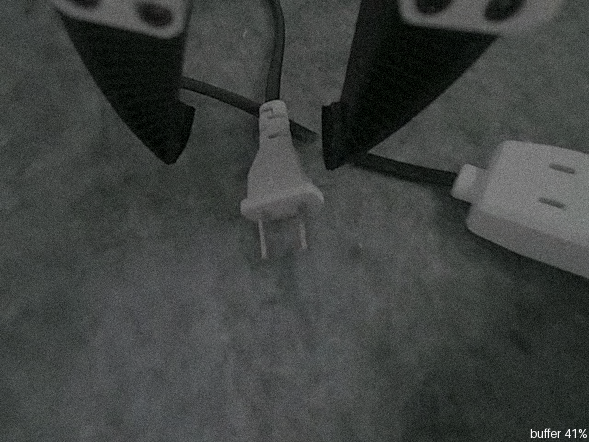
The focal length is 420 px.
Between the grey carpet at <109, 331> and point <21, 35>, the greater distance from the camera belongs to point <21, 35>.
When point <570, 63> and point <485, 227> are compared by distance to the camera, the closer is point <485, 227>.
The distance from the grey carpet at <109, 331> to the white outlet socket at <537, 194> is 13.3cm.
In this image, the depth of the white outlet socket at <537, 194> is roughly 12.1cm.
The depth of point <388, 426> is 11.8cm.
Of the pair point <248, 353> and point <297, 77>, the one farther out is point <297, 77>.
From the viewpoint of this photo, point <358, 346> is 12.6cm away.
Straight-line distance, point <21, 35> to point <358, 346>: 18.3cm.
